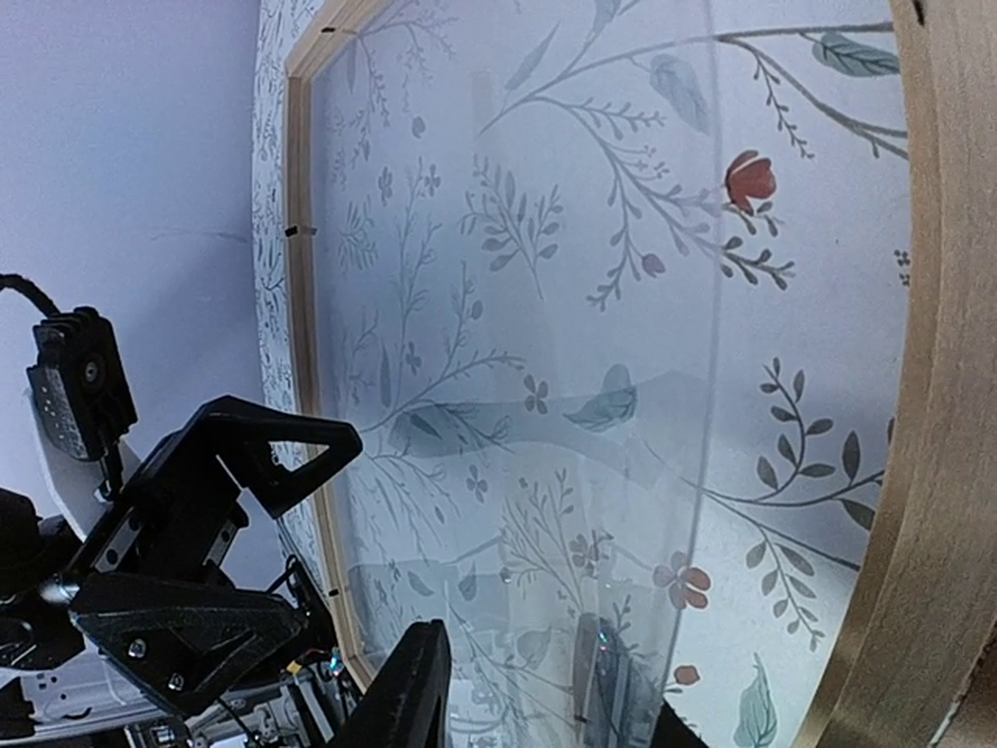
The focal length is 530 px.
the brown backing board at pixel 923,611 left/right from fingers: right 7.6cm
